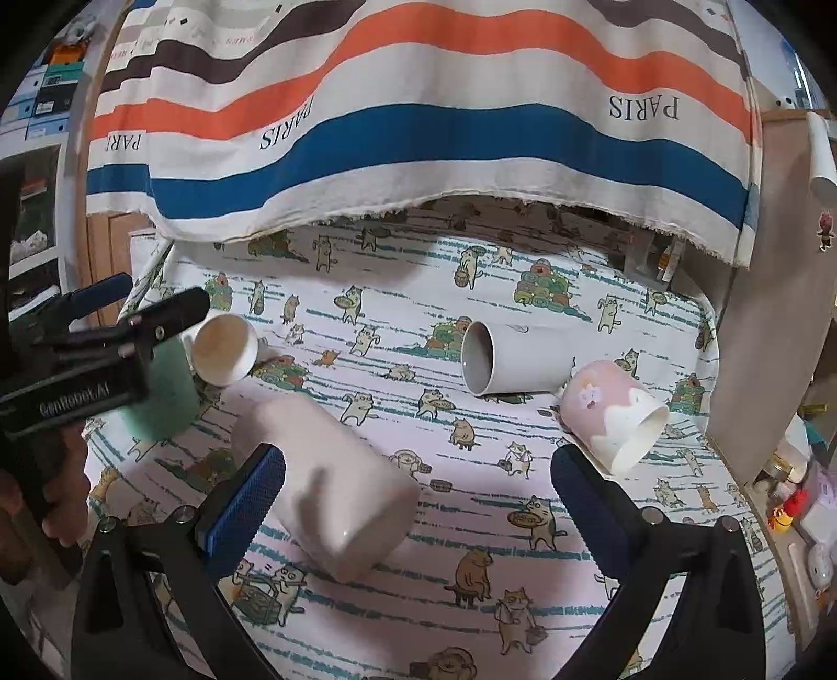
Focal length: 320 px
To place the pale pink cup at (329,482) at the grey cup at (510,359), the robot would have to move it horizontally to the right in the image.
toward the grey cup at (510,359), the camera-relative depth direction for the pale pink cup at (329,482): farther
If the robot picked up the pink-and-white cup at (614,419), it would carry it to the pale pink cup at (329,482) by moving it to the left in the frame.
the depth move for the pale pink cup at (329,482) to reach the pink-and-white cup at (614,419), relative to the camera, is farther
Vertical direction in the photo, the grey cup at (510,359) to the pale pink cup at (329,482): down.
